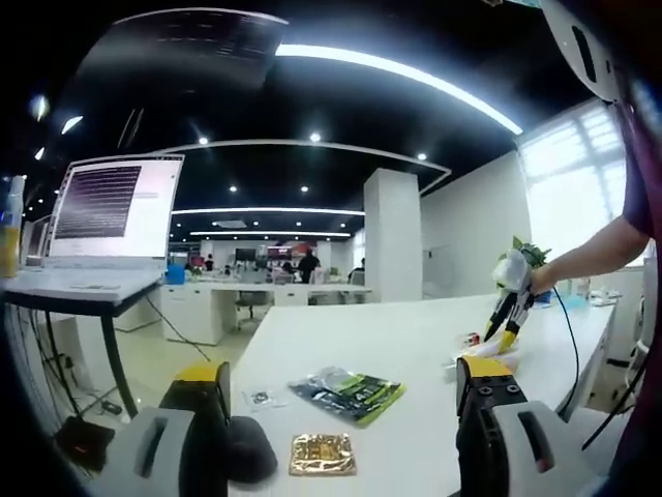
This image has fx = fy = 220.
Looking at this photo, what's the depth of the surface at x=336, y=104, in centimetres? The camera is 196.5 centimetres from the surface at x=336, y=104.
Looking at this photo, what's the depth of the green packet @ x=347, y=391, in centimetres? The camera is 28.9 centimetres from the green packet @ x=347, y=391.
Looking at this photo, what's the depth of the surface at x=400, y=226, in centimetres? The camera is 308.7 centimetres from the surface at x=400, y=226.
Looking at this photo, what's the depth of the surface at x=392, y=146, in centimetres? The camera is 270.6 centimetres from the surface at x=392, y=146.
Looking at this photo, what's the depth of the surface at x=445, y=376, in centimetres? The camera is 31.4 centimetres from the surface at x=445, y=376.
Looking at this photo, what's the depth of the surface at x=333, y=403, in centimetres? The camera is 25.8 centimetres from the surface at x=333, y=403.
